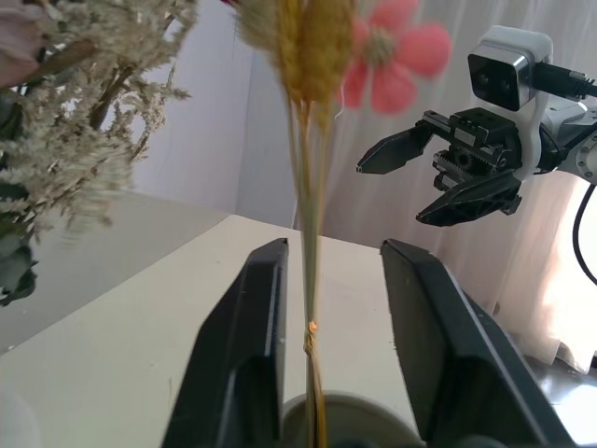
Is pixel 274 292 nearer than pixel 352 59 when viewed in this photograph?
Yes

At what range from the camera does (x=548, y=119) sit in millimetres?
278

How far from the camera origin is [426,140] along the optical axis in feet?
1.010

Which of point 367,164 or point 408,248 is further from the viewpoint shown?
point 367,164

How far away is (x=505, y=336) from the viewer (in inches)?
2.50

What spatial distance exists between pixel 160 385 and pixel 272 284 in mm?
287

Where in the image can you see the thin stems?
(308, 281)

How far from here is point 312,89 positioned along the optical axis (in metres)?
0.091

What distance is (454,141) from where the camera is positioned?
0.284 meters

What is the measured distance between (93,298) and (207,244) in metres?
0.207

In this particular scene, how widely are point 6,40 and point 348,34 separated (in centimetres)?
11.9

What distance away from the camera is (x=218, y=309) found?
6.8cm

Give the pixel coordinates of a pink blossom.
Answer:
(392,61)

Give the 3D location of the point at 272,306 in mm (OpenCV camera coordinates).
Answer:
(-5, 15, 67)

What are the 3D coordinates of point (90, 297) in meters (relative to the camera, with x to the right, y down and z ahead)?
(-0.234, 0.081, 0.410)

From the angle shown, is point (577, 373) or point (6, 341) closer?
point (6, 341)

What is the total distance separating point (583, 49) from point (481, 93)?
0.912 metres

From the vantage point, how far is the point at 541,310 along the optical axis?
1.162 meters

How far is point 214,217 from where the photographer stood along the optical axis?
2.311 ft
